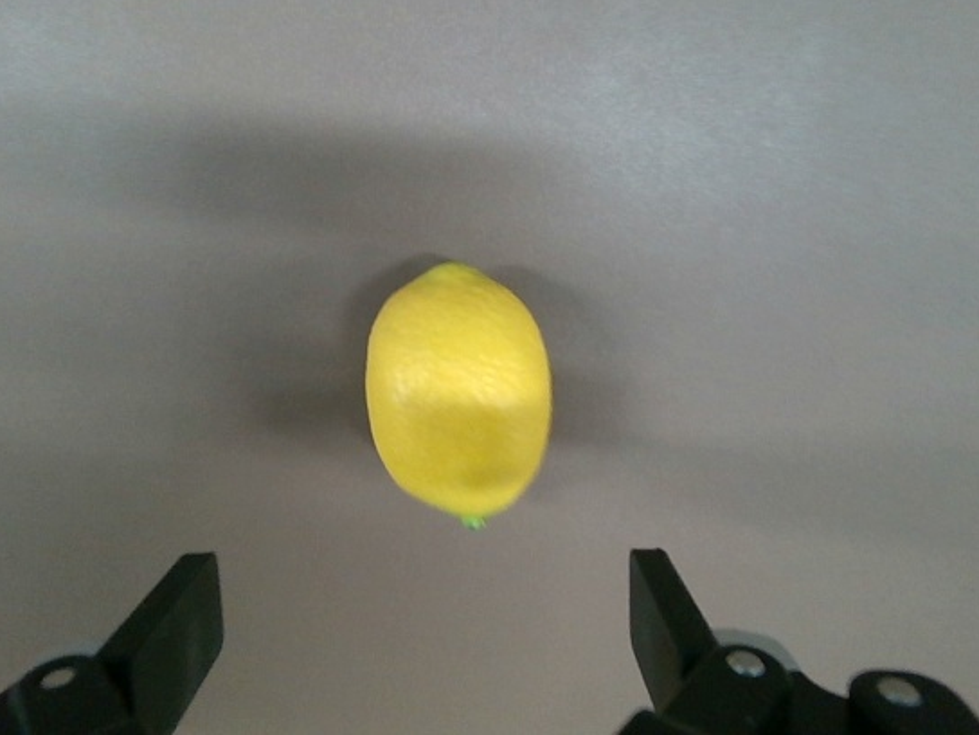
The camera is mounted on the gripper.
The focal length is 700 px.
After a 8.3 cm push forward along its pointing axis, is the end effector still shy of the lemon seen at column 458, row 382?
No.
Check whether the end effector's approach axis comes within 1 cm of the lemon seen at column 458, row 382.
No.
